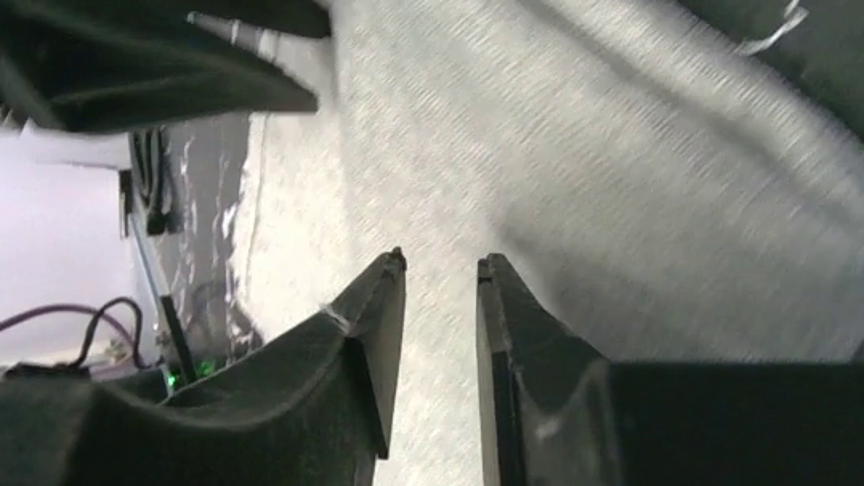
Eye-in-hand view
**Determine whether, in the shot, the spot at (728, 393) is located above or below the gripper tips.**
below

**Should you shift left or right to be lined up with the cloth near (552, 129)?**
right

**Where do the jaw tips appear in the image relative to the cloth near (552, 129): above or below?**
below

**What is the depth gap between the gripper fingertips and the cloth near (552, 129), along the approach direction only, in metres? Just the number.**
0.020

